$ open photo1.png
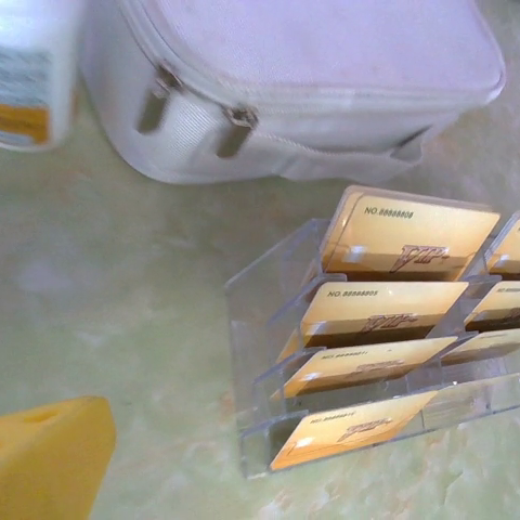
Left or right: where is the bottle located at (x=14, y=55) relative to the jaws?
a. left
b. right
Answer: a. left
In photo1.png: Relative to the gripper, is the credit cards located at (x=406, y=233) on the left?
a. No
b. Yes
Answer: a. No
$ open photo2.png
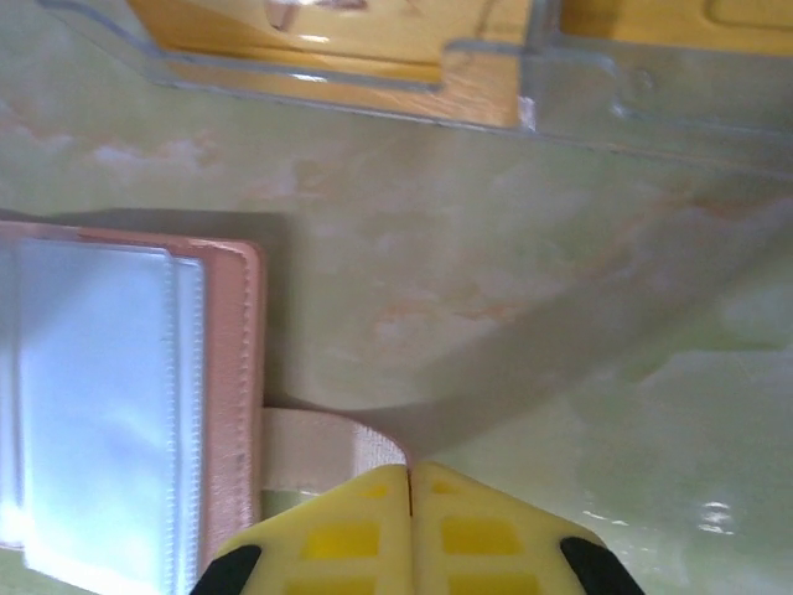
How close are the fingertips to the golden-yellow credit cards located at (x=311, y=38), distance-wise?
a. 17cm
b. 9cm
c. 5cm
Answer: b. 9cm
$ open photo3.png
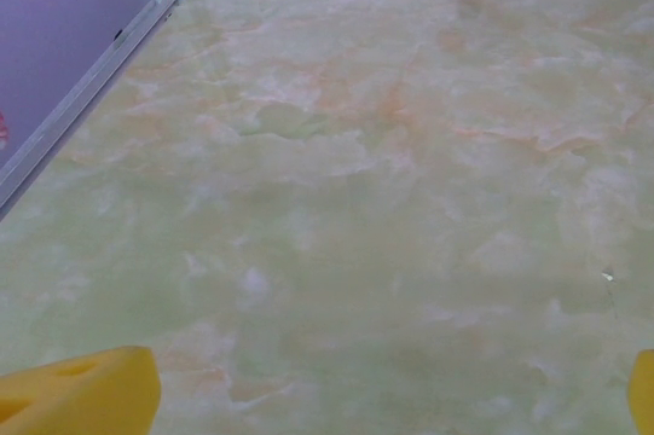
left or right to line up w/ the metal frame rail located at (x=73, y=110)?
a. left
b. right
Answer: a. left
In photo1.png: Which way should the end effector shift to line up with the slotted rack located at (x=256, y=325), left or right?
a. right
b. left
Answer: b. left
